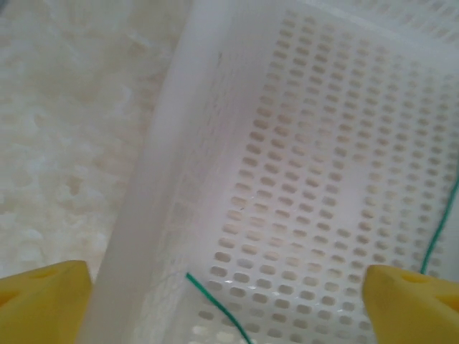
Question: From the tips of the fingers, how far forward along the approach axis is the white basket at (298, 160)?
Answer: Roughly 13.0 cm ahead of the tips.

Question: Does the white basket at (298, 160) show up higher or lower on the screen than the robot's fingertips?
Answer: The white basket at (298, 160) is higher in the picture.

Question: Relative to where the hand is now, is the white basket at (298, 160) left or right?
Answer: I'd say right.

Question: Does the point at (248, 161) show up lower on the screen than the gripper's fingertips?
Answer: No.

